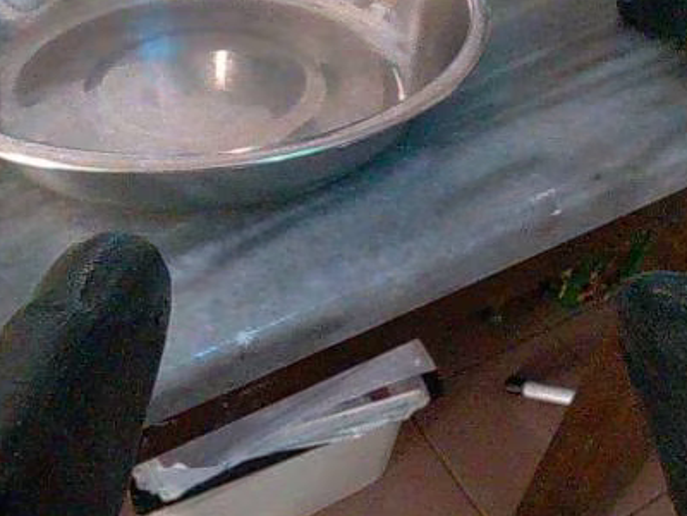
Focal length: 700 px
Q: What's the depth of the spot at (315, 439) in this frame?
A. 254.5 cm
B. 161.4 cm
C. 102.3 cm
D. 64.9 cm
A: D
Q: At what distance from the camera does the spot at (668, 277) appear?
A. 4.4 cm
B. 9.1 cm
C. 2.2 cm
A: B
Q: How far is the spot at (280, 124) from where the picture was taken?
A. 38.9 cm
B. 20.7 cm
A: B
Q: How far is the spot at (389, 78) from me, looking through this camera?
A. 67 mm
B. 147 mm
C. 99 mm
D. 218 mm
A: D
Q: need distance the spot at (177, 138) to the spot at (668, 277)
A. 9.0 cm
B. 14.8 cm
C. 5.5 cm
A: B
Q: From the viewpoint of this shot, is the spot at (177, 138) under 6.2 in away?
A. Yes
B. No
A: B
